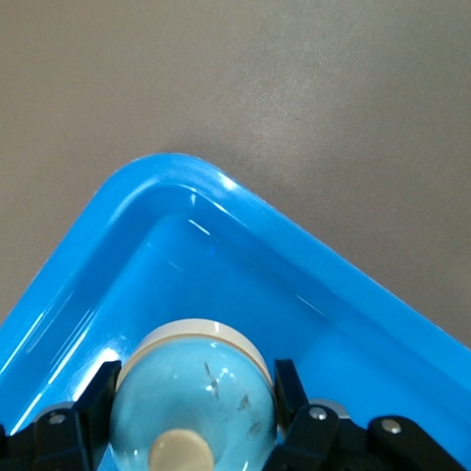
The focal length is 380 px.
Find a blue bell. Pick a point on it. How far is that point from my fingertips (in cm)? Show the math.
Where the fingertips would meet: pixel (196, 375), depth ≈ 16.4 cm
Blue bell: pixel (195, 389), depth ≈ 11.9 cm
Ahead = object depth − fingertip depth = 11.9 − 16.4 = -4.5 cm
Right of the fingertips ≈ 0.3 cm
Down from the fingertips ≈ -1.2 cm
Distance = √(ahead² + right² + down²) = √((-4.5)² + 0.3² + (-1.2)²) = 4.7 cm
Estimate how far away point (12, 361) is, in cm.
15.8
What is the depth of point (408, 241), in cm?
19.2
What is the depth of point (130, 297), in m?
0.191
